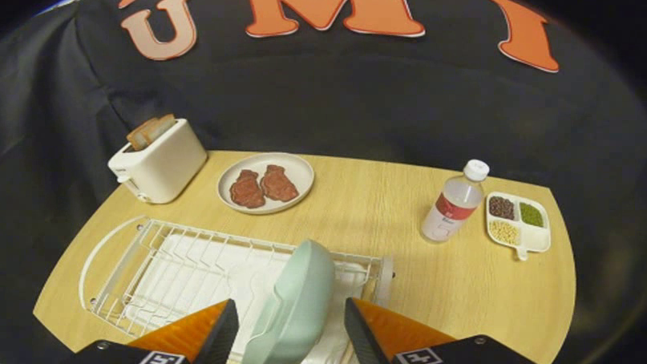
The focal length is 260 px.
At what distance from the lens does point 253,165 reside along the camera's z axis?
22.30 inches

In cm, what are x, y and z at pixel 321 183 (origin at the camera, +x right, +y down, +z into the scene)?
(-0.3, 0.2, 52.4)

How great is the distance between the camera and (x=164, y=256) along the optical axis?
39.7 cm

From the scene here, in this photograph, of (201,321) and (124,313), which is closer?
(201,321)

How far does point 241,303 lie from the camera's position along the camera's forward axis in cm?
33.2

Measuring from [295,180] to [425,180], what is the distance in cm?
26.4

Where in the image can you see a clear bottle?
(454, 204)

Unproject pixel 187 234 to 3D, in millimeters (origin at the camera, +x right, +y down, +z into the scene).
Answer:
(-254, 109, 435)

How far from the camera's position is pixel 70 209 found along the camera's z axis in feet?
2.103

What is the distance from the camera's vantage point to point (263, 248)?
16.00 inches

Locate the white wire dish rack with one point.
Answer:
(180,276)

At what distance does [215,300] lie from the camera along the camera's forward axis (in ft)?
1.098

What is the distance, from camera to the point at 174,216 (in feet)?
1.570

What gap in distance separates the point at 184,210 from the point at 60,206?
67.7 centimetres

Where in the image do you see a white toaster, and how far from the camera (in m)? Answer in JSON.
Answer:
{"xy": [159, 159], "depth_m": 0.458}

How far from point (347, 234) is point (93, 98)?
3.035 feet

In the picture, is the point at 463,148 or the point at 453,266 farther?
the point at 463,148

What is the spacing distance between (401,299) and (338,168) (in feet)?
1.051

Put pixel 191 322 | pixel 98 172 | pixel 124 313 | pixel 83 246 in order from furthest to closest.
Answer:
pixel 98 172, pixel 83 246, pixel 124 313, pixel 191 322

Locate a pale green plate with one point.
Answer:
(291,312)

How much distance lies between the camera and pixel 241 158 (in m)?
0.599
